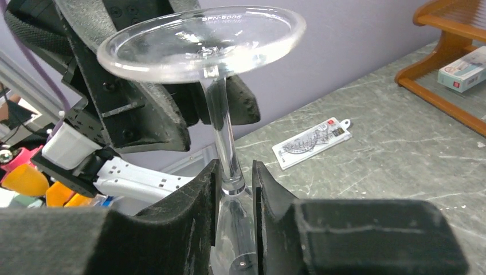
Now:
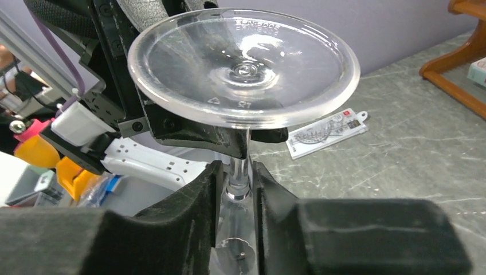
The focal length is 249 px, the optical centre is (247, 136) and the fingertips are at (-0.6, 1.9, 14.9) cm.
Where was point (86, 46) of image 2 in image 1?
[68, 65]
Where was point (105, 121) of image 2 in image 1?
[89, 136]
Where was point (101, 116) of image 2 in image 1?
[84, 132]
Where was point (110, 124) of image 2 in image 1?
[94, 140]
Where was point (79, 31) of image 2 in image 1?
[61, 50]
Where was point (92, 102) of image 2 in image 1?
[75, 119]
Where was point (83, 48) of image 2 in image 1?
[65, 67]
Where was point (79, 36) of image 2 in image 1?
[61, 56]
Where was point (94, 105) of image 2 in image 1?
[77, 121]
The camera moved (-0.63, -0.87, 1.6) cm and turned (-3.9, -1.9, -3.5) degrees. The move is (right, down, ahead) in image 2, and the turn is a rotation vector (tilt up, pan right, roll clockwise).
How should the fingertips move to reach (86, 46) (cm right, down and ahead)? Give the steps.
In image 1: (68, 65)
Lens distortion: small
Without the rotation = (68, 65) rotated by (3.9, 1.9, 3.5) degrees = (81, 37)
Disparity in y = 37 - 46 = -9 px, too small to triangulate
Depth: about 21.2 cm
Right of the camera: about -13.9 cm
Down from the camera: about -7.7 cm
Offset = (right, down, depth) - fingertips = (-13.9, -7.7, 21.2) - (-0.6, 1.9, 14.9) = (-13.3, -9.6, 6.3) cm
Would the fingertips close on that exact spot? no
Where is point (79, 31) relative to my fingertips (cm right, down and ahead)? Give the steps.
In image 1: (61, 50)
Lens distortion: small
Without the rotation = (61, 50) rotated by (3.9, 1.9, 3.5) degrees = (75, 22)
Disparity in y = 22 - 31 = -9 px, too small to triangulate
Depth: about 19.5 cm
Right of the camera: about -13.3 cm
Down from the camera: about -8.3 cm
Offset = (right, down, depth) - fingertips = (-13.3, -8.3, 19.5) - (-0.6, 1.9, 14.9) = (-12.7, -10.2, 4.6) cm
Would the fingertips close on that exact spot? no
